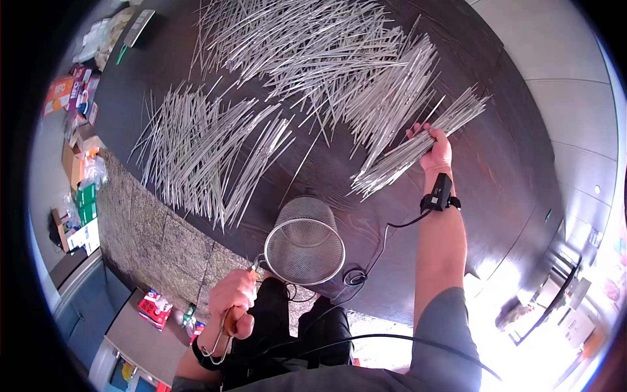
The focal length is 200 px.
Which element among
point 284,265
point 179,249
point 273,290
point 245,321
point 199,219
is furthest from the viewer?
point 179,249

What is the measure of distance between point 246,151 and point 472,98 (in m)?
0.588

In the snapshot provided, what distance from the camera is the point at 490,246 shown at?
25.76 inches

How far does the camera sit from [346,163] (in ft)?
1.603

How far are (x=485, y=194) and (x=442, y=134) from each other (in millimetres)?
371

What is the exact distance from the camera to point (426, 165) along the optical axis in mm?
432

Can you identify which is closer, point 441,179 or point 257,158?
point 441,179

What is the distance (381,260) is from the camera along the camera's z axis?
1.931 ft

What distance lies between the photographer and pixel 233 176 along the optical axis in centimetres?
46.5

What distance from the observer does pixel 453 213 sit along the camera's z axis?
1.084 feet

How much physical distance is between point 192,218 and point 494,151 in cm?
99.3

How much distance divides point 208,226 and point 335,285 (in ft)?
1.441

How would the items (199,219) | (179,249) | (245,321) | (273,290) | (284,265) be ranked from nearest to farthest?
(245,321) → (284,265) → (199,219) → (273,290) → (179,249)

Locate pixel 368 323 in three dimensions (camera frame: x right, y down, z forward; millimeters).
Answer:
(263, 1014, 1369)

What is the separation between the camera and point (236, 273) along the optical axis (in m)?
0.262

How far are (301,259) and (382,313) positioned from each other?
0.456 metres

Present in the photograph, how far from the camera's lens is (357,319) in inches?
52.77

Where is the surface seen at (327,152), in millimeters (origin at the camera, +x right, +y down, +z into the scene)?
(-20, -106, 474)

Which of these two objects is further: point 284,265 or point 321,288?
point 321,288

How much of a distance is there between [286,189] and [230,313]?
33.4 centimetres

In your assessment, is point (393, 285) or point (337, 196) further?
point (393, 285)

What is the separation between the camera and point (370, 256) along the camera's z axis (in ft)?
1.956

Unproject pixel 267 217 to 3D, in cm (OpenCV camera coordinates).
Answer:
(-18.2, 5.2, 50.9)
